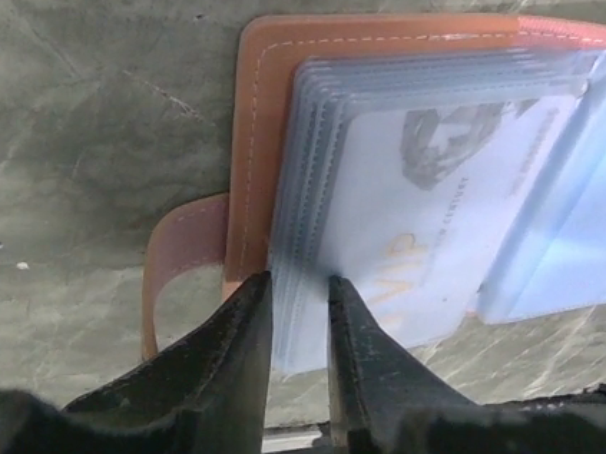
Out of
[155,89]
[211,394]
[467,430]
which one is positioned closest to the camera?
[467,430]

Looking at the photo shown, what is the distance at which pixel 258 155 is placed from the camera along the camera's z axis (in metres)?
0.128

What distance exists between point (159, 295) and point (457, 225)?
7.5cm

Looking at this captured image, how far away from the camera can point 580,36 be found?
0.438 ft

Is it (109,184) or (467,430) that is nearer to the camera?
(467,430)

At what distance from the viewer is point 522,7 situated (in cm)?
12.7

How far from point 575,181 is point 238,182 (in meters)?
0.086

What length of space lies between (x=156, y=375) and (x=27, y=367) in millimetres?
90

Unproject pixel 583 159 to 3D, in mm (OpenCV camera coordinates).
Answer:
(69, -17, 150)

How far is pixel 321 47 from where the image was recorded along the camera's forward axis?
0.115m

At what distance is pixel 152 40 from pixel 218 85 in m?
0.016

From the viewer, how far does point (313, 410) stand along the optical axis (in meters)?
0.229

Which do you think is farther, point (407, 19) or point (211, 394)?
point (407, 19)

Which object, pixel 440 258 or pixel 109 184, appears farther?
pixel 440 258

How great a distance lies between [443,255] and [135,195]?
0.075 m

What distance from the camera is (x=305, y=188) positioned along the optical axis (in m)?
0.126

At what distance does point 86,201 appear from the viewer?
0.128 meters

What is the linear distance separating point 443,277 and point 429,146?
0.051m

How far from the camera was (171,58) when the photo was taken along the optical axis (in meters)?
0.111

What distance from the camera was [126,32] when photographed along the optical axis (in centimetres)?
10.5

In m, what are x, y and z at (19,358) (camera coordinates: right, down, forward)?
(-0.070, 0.033, 0.156)

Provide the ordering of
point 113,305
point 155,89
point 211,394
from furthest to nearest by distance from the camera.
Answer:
point 113,305 > point 155,89 > point 211,394

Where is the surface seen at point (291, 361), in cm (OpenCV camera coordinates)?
(-0.3, 3.7, 17.1)
